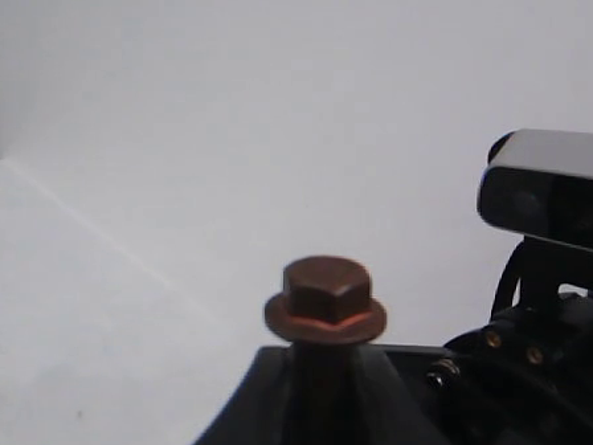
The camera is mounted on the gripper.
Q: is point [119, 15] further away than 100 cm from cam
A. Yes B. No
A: B
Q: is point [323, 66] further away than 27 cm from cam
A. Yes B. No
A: A
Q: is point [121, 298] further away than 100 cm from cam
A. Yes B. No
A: B
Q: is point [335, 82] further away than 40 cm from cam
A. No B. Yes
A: B
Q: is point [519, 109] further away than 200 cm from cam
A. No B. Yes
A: A
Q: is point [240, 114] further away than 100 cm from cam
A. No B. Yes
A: A
